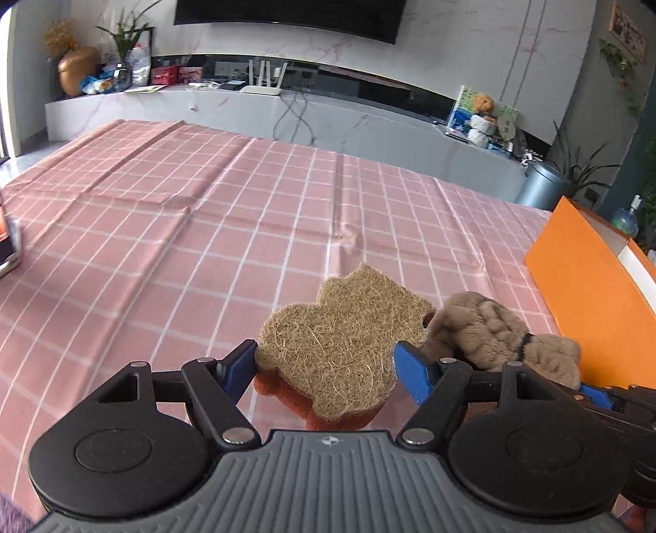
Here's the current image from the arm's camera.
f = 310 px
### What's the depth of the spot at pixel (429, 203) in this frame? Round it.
Roughly 46 centimeters from the viewpoint.

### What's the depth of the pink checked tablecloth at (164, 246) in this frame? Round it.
Roughly 27 centimeters from the viewpoint.

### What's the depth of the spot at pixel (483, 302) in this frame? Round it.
Roughly 22 centimeters from the viewpoint.

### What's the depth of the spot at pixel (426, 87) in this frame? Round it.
Roughly 142 centimeters from the viewpoint.

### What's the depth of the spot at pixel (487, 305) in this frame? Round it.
Roughly 21 centimeters from the viewpoint.

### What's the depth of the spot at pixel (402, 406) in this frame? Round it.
Roughly 20 centimeters from the viewpoint.

